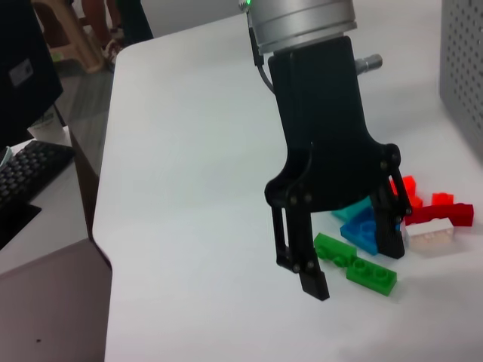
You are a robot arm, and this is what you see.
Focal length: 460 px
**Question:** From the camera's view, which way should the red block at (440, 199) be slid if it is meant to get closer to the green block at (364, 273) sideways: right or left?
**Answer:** Left.

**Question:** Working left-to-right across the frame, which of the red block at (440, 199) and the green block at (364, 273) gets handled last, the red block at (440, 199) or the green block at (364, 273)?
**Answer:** The red block.

